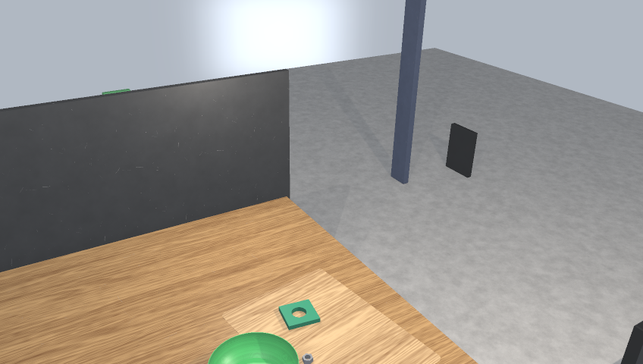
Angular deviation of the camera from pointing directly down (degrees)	63
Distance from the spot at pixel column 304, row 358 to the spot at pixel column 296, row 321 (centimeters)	11
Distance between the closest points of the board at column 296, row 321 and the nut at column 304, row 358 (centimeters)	9
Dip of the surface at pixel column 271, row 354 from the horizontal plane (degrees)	39
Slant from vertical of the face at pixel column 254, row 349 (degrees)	47
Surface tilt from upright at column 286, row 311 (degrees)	89
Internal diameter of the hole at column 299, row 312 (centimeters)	3
